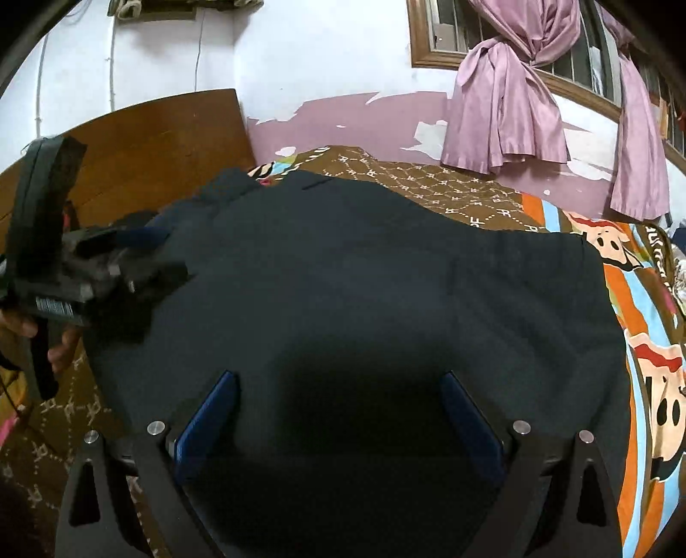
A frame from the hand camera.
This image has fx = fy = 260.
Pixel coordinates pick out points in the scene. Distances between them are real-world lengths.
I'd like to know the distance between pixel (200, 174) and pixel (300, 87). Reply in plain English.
It comes to 609 mm.
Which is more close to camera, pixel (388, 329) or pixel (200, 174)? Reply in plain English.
Closer: pixel (388, 329)
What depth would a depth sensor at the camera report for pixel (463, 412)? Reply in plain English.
Pixel (463, 412) sits about 82 mm away.
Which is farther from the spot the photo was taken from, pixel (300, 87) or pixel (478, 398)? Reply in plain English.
Pixel (300, 87) is the farther one.
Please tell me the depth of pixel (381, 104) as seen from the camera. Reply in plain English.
851 mm from the camera.
